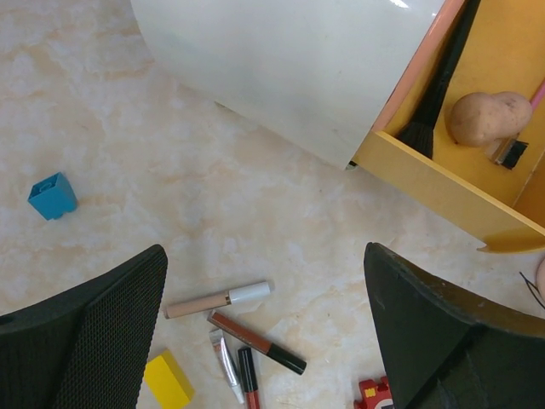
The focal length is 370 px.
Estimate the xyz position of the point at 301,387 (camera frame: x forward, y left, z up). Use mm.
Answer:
(352, -28, -175)

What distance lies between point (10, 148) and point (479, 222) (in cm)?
45.0

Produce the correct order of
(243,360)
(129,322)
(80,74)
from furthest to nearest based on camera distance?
(80,74) → (243,360) → (129,322)

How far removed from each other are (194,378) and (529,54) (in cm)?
40.8

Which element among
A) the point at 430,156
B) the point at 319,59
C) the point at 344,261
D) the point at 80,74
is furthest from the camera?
the point at 80,74

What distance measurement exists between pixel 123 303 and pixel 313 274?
282 millimetres

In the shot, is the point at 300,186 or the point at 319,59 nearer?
the point at 319,59

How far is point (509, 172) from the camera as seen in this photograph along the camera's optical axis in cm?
28.2

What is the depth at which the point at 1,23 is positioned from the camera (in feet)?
1.351

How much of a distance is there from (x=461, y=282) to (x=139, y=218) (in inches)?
13.07

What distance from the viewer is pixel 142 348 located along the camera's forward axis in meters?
0.119

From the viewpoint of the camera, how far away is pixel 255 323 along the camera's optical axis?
1.185 feet

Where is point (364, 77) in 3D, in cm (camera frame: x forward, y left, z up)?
(18.2, -4.5, 6.2)

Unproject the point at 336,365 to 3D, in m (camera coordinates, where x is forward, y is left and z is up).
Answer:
(0.355, -0.062, -0.155)

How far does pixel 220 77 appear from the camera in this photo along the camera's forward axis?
23.8 centimetres

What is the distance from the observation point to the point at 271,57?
200 millimetres

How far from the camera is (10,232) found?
1.229ft

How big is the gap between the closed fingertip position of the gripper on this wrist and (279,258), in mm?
225

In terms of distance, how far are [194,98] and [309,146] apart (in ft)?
0.617

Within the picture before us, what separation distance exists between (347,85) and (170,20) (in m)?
0.112

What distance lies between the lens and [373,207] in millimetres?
379

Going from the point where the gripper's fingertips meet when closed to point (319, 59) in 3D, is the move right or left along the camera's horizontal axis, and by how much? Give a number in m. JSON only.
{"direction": "right", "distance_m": 0.027}

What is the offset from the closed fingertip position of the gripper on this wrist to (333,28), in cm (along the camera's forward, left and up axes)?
(2.5, -3.2, 10.2)

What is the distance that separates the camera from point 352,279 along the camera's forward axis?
368 mm

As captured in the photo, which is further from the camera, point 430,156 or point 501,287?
point 501,287

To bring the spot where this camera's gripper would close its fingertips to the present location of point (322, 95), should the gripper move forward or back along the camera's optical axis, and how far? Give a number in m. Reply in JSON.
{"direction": "forward", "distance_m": 0.053}
